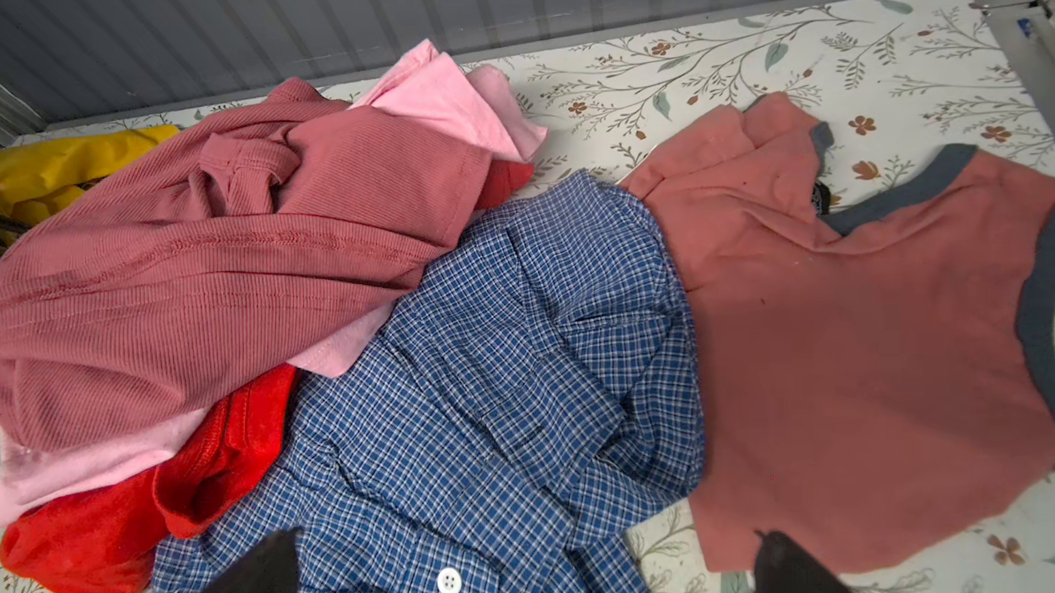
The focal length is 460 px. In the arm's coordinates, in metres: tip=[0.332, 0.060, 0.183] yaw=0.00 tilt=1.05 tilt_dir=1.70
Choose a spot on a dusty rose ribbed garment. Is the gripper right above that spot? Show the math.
Dusty rose ribbed garment: pixel (198, 271)
Spot straight below the gripper: (596, 584)
Offset right in the picture ≈ -0.185 m
Offset up in the picture ≈ 0.131 m
Picture right, in the arm's axes = (cos(yaw), sin(yaw)) = (cos(0.00), sin(0.00)) = (1.000, 0.000)
Picture up, in the arm's axes = (-sin(yaw), cos(yaw)) = (0.000, 1.000)
Move = offset right × picture right + offset up × picture up = -0.185 × (1.000, 0.000) + 0.131 × (0.000, 1.000) = (-0.185, 0.131) m
Target = tip + move = (0.332, 0.060) + (-0.185, 0.131) = (0.147, 0.191) m
Length of the move = √((-0.185)² + 0.131²) = 0.227 m
Lined up (within 0.02 m)? 0.227 ≥ 0.02, so no
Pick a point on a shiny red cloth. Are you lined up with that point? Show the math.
Shiny red cloth: pixel (80, 544)
Spot straight below the gripper: (596, 584)
Offset right in the picture ≈ -0.261 m
Offset up in the picture ≈ 0.018 m
Picture right, in the arm's axes = (cos(yaw), sin(yaw)) = (cos(0.00), sin(0.00)) = (1.000, 0.000)
Picture up, in the arm's axes = (-sin(yaw), cos(yaw)) = (0.000, 1.000)
Move = offset right × picture right + offset up × picture up = -0.261 × (1.000, 0.000) + 0.018 × (0.000, 1.000) = (-0.261, 0.018) m
Target = tip + move = (0.332, 0.060) + (-0.261, 0.018) = (0.071, 0.078) m
Length of the move = √((-0.261)² + 0.018²) = 0.262 m
Lined up (within 0.02 m)? 0.262 ≥ 0.02, so no
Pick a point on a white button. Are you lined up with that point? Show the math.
White button: pixel (448, 579)
Spot straight below the gripper: (596, 584)
Offset right in the picture ≈ -0.071 m
Offset up in the picture ≈ 0.003 m
Picture right, in the arm's axes = (cos(yaw), sin(yaw)) = (cos(0.00), sin(0.00)) = (1.000, 0.000)
Picture up, in the arm's axes = (-sin(yaw), cos(yaw)) = (0.000, 1.000)
Move = offset right × picture right + offset up × picture up = -0.071 × (1.000, 0.000) + 0.003 × (0.000, 1.000) = (-0.071, 0.003) m
Target = tip + move = (0.332, 0.060) + (-0.071, 0.003) = (0.261, 0.063) m
Length of the move = √((-0.071)² + 0.003²) = 0.071 m
Lined up (within 0.02 m)? 0.071 ≥ 0.02, so no
